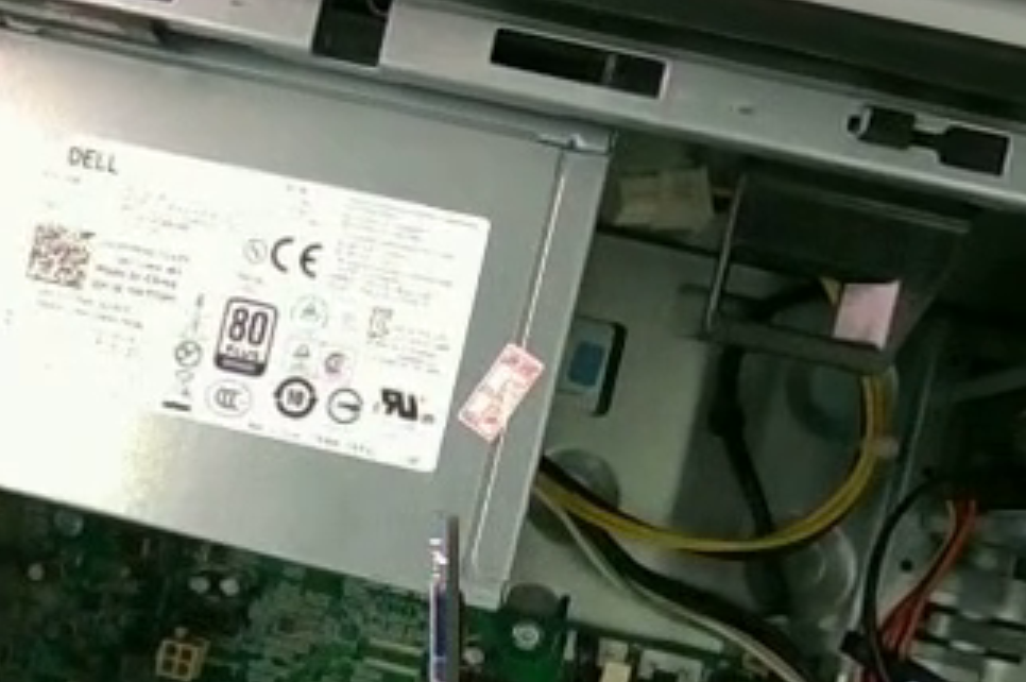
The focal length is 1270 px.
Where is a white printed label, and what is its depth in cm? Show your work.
Pixel: (208, 294)
Opposite edges: (13, 249), (461, 347)
Size in the image = √((461 − 13)² + (347 − 249)²) = 459 px
Actual size ≈ 7.7 cm
Depth = focal length × actual size / size in the image = 1270 × 7.7 / 459 = 21.3 cm
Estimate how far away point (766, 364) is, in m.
0.35
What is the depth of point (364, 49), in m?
0.20
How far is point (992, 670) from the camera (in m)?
0.34
